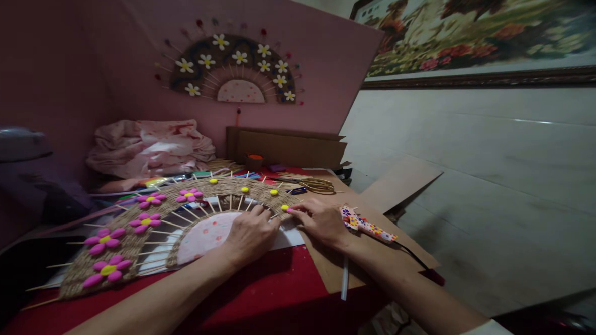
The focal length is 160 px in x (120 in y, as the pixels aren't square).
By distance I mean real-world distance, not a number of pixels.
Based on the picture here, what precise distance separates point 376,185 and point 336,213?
138.7 centimetres

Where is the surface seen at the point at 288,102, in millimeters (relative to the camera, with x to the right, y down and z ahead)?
(-36, -300, 558)

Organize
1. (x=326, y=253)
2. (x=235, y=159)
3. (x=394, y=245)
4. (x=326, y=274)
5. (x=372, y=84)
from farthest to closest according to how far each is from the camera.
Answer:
(x=372, y=84)
(x=235, y=159)
(x=394, y=245)
(x=326, y=253)
(x=326, y=274)

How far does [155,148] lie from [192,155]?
11.9cm

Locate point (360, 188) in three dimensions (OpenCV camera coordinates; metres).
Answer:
(0.603, 0.275, 1.643)

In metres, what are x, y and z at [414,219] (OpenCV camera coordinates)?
(0.888, 0.537, 1.331)

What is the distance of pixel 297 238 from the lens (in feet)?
1.07

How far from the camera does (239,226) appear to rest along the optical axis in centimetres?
24.4

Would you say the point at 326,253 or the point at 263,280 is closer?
the point at 263,280

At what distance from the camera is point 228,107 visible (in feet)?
1.61

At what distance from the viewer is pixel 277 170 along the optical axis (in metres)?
0.61

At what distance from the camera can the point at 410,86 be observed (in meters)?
1.32

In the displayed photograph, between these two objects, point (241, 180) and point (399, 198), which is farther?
point (399, 198)

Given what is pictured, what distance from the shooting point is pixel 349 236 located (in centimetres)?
28.2

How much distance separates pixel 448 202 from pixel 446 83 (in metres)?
1.02

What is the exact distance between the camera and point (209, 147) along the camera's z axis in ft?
1.68

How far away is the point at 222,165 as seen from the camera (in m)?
0.55

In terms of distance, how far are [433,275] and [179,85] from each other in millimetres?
825

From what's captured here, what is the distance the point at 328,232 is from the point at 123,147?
1.726 feet

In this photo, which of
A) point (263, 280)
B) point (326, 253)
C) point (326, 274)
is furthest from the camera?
point (326, 253)

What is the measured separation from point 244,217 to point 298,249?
142mm

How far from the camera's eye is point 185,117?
46.6 cm

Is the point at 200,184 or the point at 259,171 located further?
the point at 259,171
